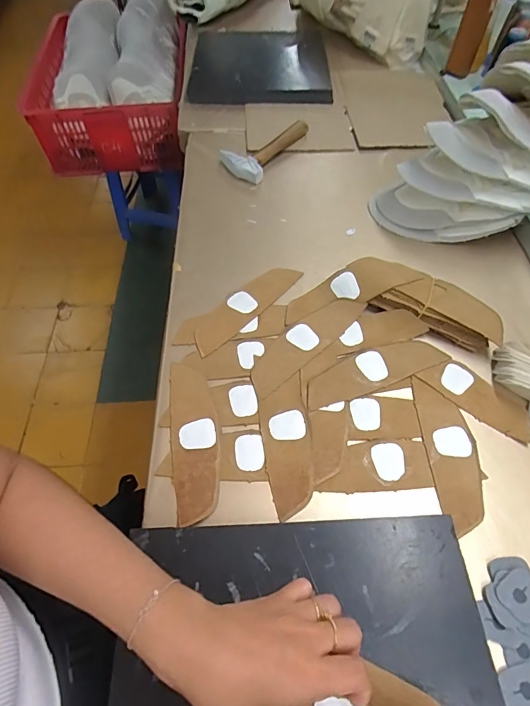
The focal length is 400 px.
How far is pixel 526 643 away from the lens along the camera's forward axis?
1.118 ft

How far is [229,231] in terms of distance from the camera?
2.020 ft

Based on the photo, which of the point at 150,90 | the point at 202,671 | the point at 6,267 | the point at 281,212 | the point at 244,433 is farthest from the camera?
the point at 6,267

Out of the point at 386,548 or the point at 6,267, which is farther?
the point at 6,267

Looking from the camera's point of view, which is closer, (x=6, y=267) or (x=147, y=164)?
(x=147, y=164)

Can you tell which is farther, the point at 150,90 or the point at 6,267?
the point at 6,267

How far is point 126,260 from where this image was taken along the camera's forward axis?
5.184 ft

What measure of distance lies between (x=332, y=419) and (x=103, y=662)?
0.305 metres

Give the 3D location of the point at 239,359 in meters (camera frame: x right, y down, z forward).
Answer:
(-0.031, 0.008, 0.493)

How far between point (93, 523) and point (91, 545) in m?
0.017

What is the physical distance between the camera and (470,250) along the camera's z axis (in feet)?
1.976

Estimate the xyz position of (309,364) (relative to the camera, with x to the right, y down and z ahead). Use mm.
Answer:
(55, 14, 486)

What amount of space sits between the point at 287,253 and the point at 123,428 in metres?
0.903

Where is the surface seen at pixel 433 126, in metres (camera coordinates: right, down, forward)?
(0.226, -0.303, 0.535)

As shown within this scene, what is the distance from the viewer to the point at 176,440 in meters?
0.439

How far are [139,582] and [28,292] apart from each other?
149.6 cm

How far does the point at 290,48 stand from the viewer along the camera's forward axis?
923mm

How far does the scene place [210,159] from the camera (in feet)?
2.369

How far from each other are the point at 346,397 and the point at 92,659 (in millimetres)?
340

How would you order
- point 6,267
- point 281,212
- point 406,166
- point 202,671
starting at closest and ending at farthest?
point 202,671 → point 406,166 → point 281,212 → point 6,267

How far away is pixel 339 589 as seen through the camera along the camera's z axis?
0.346 metres

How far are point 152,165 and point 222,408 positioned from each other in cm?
95.7

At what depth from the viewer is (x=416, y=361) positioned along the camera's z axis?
491 mm
